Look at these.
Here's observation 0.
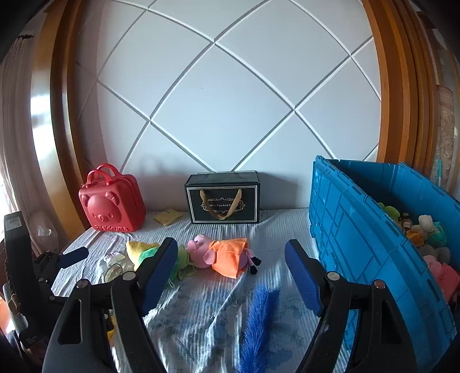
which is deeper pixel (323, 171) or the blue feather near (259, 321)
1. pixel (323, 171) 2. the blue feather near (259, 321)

1.

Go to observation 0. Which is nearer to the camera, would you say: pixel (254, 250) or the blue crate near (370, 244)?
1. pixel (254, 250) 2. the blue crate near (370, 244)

2.

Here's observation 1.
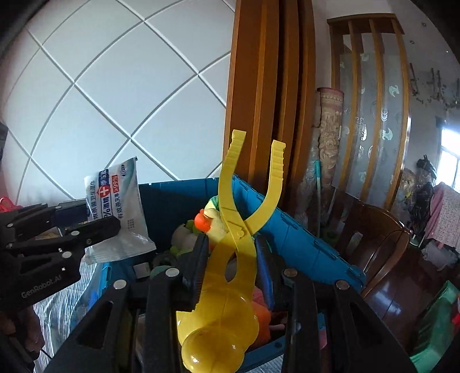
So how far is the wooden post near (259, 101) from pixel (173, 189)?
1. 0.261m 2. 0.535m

2.

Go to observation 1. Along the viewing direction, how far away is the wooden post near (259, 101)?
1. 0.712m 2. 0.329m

1.

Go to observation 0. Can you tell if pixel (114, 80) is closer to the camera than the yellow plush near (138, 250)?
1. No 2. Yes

1.

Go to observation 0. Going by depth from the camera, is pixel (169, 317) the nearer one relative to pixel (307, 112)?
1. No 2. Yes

2.

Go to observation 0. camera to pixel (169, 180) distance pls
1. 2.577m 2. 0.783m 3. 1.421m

2.

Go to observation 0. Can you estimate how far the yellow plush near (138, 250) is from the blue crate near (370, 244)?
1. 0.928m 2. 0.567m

2.

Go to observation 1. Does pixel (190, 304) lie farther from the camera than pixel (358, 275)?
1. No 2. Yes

1.

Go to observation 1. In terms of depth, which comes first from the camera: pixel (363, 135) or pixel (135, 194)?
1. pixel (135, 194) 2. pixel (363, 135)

1.

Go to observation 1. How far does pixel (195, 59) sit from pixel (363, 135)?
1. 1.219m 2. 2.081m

1.

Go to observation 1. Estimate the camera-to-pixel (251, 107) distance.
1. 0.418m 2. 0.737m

2.

